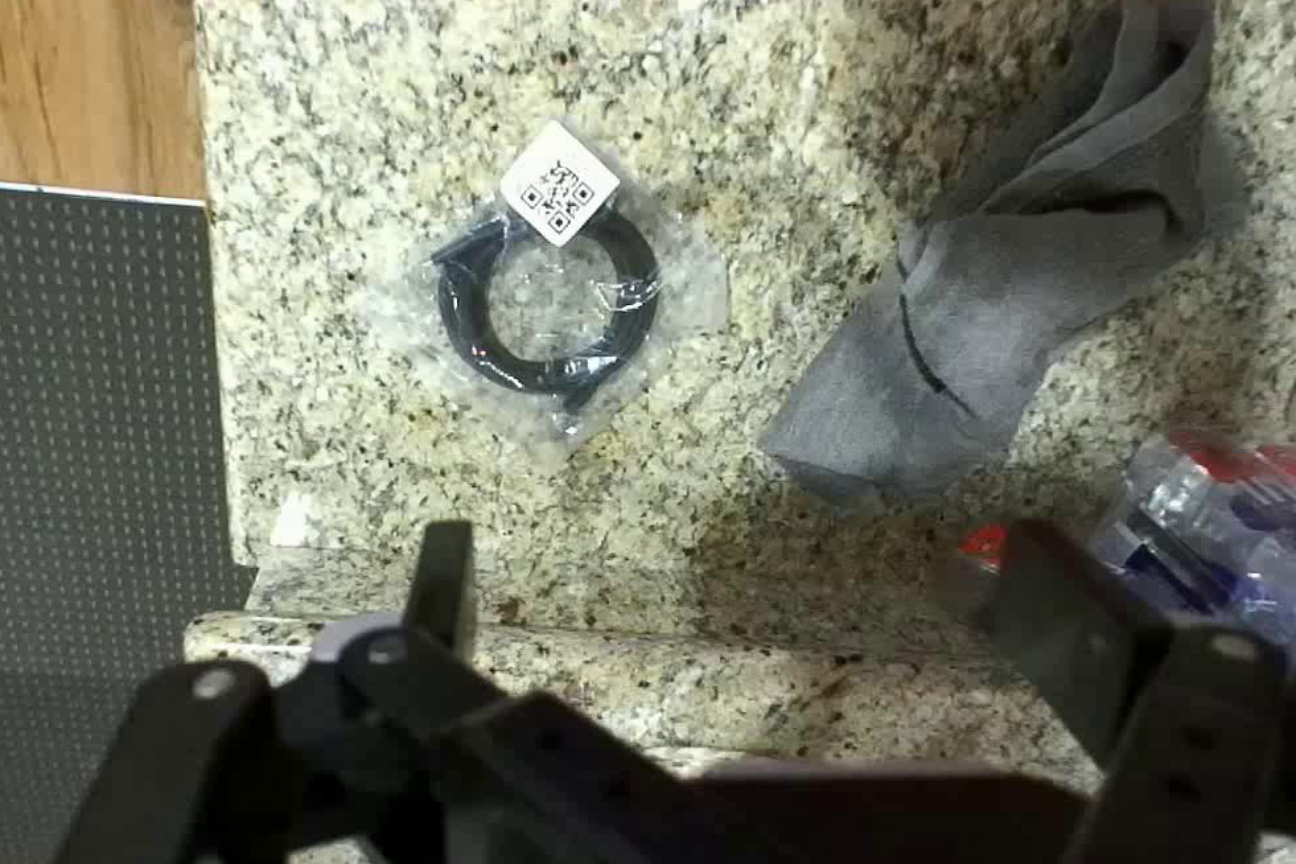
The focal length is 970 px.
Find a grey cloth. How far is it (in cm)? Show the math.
Position in the image: (979, 305)
Opposite edges: (943, 190), (1103, 323)
Span in the image = √((1103 - 943)² + (323 - 190)²) = 208 px
Physical span ≈ 11.7 cm
Distance = focal length × physical span / span in the image = 970 × 11.7 / 208 = 54.6 cm
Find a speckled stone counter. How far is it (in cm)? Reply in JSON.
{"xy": [333, 106], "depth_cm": 54.2}
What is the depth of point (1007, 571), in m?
0.160
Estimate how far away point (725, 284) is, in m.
0.603
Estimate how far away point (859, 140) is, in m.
0.562
